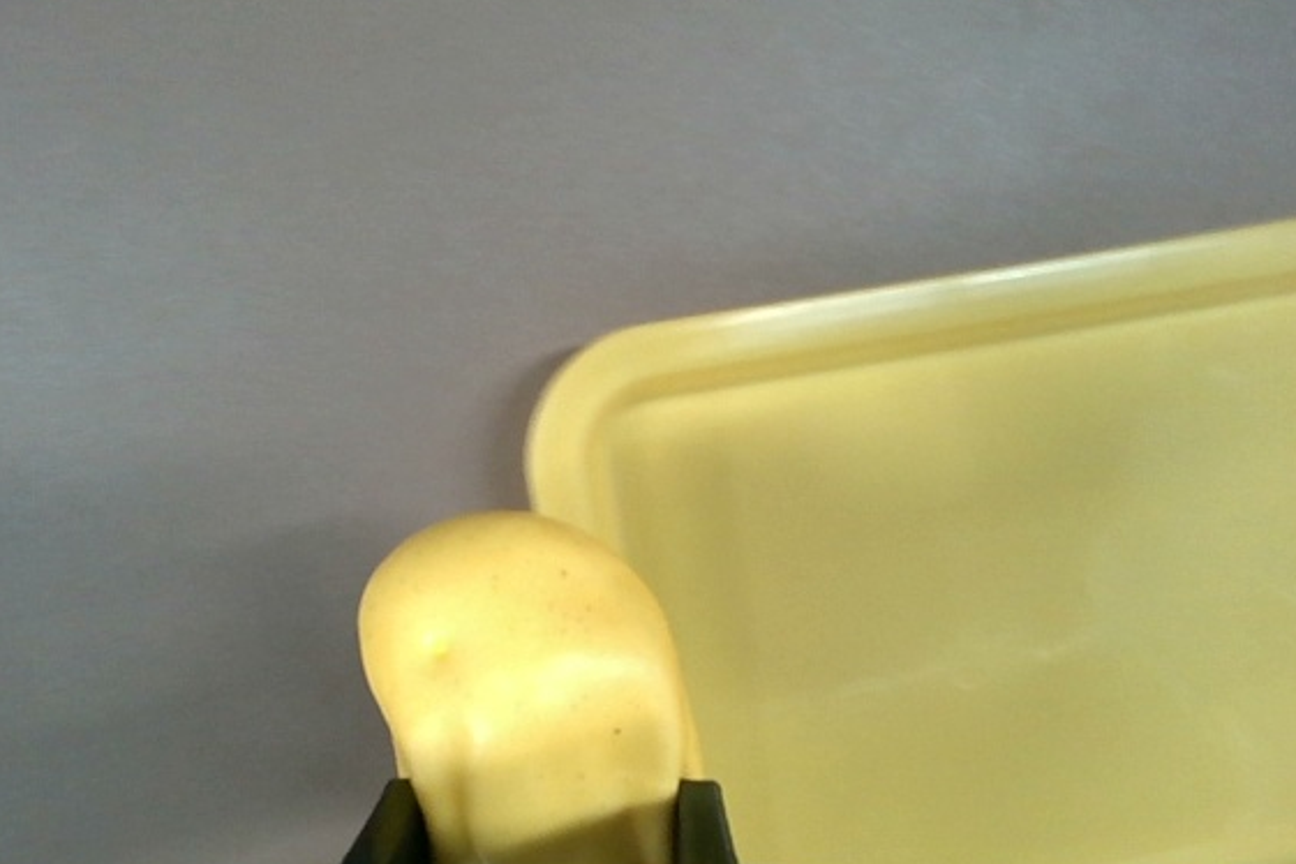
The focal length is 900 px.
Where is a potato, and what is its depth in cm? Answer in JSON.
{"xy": [518, 648], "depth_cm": 15.4}
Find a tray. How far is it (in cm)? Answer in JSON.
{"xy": [985, 541], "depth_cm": 29.8}
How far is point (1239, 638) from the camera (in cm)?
31.9
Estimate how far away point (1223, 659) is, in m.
0.320
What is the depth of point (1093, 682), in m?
0.316
